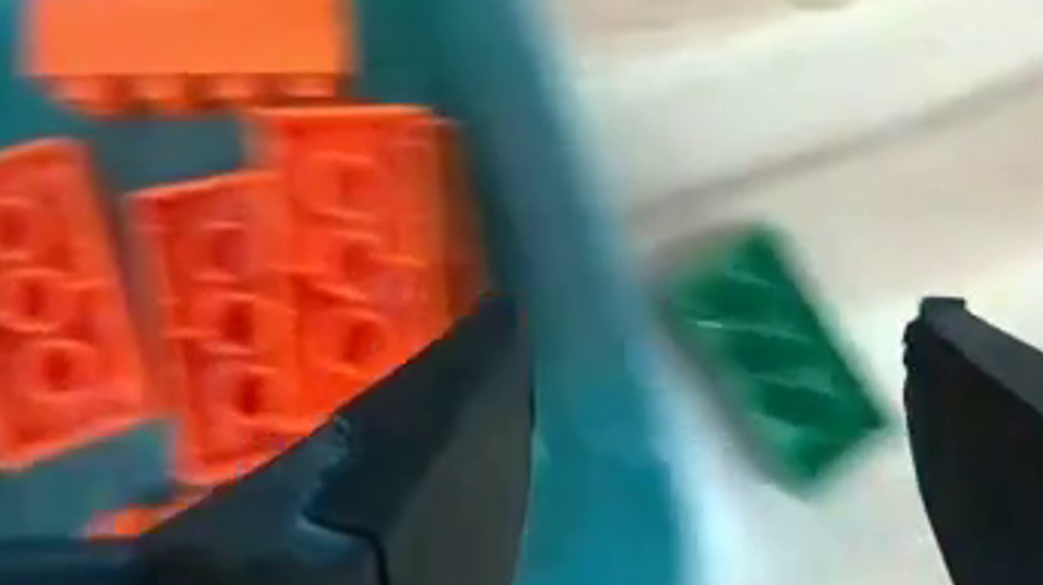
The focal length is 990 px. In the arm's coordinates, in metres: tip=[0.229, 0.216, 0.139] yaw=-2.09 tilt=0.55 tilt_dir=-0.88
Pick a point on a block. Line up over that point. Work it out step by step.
Block: at (774, 344)
Spot straight below the gripper: (602, 332)
Offset right in the image ≈ 0.054 m
Offset up in the image ≈ -0.004 m
Image right, in the arm's axes = (cos(yaw), sin(yaw)) = (cos(-2.09), sin(-2.09)) = (-0.496, -0.868)
Image up, in the arm's axes = (-sin(yaw), cos(yaw)) = (0.868, -0.496)
Move = offset right × image right + offset up × image up = 0.054 × (-0.496, -0.868) + (-0.004) × (0.868, -0.496) = (-0.030, -0.045) m
New position = tip + move = (0.229, 0.216) + (-0.030, -0.045) = (0.199, 0.171) m
Distance to move = √((-0.030)² + (-0.045)²) = 0.054 m
Already lined up (within 0.02 m)? 0.054 ≥ 0.02, so no
